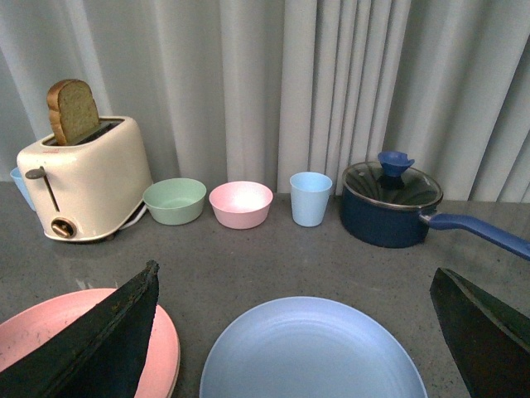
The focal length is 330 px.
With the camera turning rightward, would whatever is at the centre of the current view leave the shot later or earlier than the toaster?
later

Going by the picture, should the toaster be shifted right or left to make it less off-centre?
right

